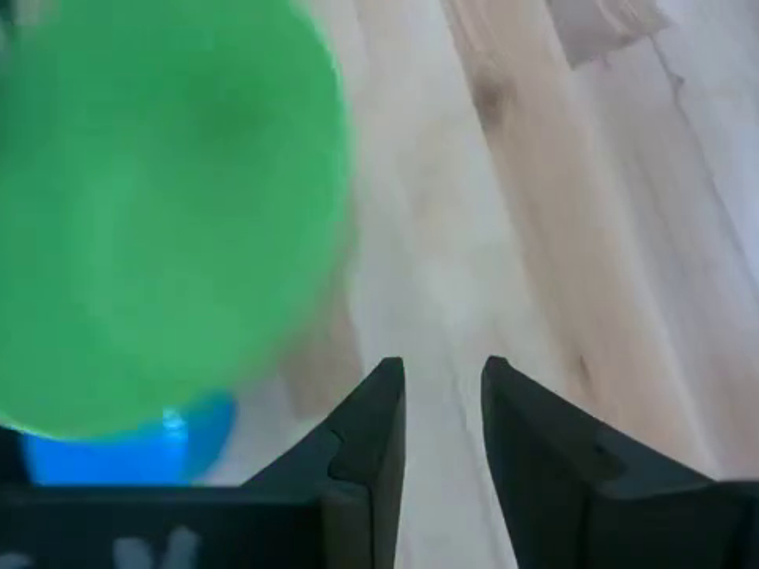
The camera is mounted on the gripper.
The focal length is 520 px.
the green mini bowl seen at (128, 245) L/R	left
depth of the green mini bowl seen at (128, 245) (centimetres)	14
